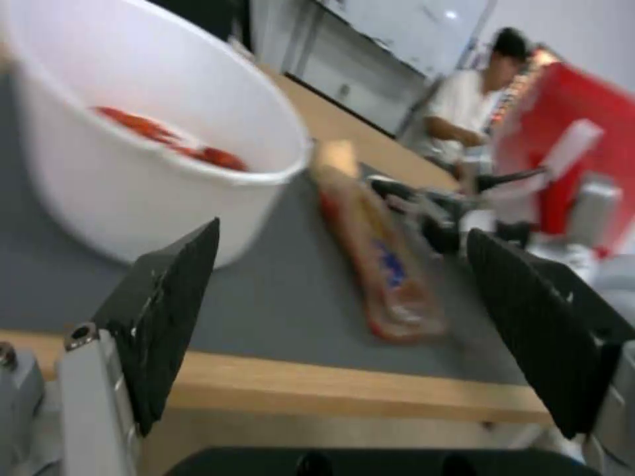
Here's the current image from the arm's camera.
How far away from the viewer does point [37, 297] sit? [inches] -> around 8.0 inches
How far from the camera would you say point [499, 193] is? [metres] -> around 0.464 metres
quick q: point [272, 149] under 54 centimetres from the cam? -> yes
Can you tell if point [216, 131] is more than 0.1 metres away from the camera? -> yes
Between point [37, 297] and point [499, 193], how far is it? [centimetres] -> around 52.0 centimetres
